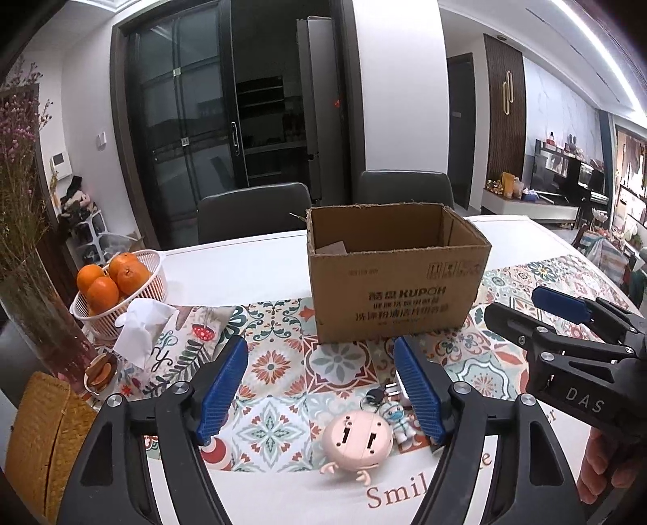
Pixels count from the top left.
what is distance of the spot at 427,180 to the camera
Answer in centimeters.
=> 81 cm
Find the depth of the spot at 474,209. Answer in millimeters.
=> 2573 mm
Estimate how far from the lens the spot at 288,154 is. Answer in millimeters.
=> 2985 mm
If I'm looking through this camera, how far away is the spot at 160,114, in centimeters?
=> 108 cm
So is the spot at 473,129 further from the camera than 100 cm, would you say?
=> yep
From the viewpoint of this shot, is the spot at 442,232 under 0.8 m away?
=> yep
